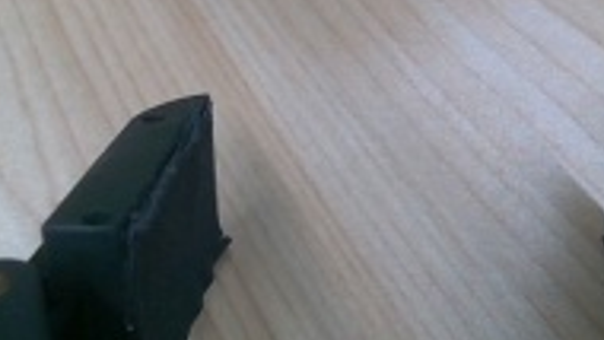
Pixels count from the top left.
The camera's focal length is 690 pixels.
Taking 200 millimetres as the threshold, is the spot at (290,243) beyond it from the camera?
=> no
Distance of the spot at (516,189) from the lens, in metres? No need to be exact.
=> 0.11 metres
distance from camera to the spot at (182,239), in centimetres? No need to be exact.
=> 8 centimetres
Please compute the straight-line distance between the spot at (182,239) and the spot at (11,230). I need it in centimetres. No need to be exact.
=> 5 centimetres
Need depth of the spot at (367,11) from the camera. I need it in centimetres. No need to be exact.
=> 12 centimetres
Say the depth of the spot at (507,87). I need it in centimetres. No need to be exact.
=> 12 centimetres
